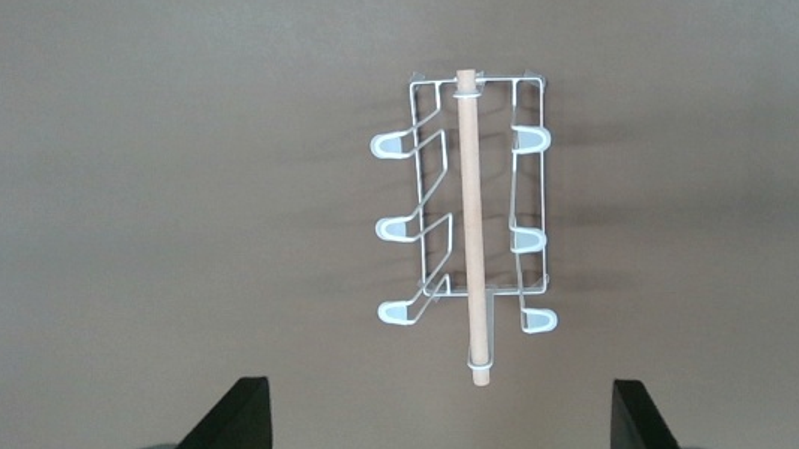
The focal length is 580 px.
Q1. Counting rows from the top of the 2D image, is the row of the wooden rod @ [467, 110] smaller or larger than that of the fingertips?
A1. The row number is smaller for the wooden rod @ [467, 110].

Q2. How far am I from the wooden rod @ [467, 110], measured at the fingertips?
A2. Around 11.0in to the wooden rod @ [467, 110].

